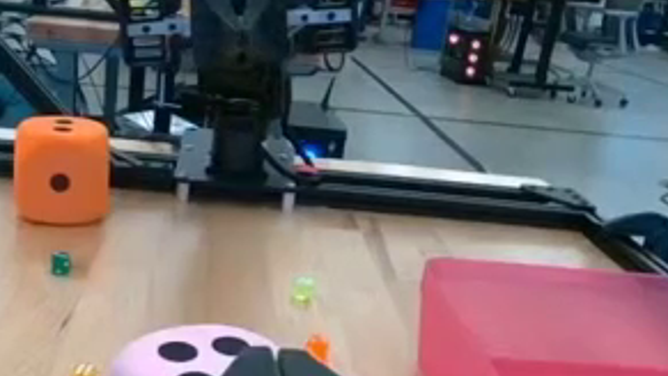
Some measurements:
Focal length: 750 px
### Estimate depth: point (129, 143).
83.8 centimeters

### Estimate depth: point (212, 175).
76.0 centimeters

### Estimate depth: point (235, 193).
75.7 centimeters

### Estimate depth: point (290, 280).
60.2 centimeters

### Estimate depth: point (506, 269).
54.1 centimeters

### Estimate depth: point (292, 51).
60.6 centimeters

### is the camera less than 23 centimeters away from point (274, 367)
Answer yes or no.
Yes

